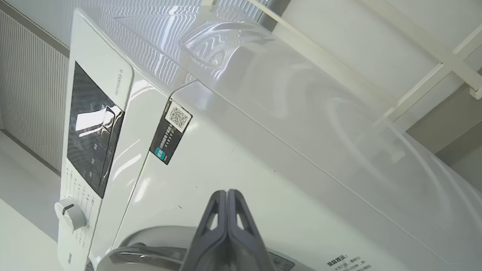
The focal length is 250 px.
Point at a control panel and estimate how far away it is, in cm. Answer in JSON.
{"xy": [92, 132], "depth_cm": 27.4}
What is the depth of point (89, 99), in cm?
25.5
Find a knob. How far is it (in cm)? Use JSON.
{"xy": [70, 214], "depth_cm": 35.9}
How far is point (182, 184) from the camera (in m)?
0.238
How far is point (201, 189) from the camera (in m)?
0.231
